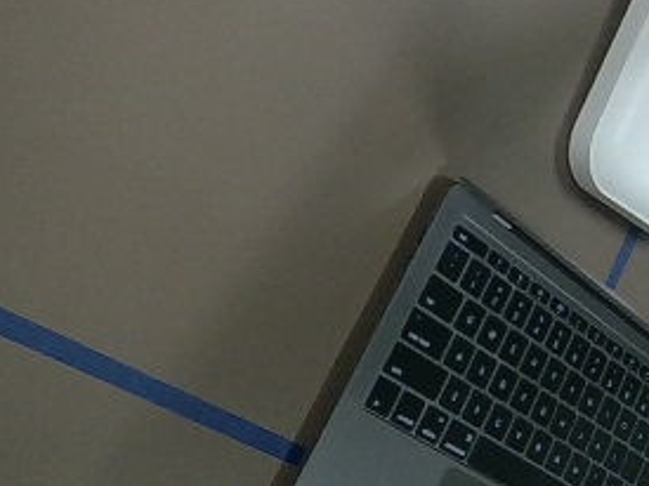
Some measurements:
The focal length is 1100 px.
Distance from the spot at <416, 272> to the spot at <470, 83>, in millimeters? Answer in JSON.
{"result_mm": 97}
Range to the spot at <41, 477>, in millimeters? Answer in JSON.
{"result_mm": 446}
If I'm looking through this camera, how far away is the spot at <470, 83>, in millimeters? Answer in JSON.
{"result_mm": 540}
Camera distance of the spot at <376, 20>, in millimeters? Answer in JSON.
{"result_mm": 498}
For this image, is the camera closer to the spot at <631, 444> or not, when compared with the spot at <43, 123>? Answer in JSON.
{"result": false}
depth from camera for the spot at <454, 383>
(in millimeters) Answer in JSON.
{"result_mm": 564}
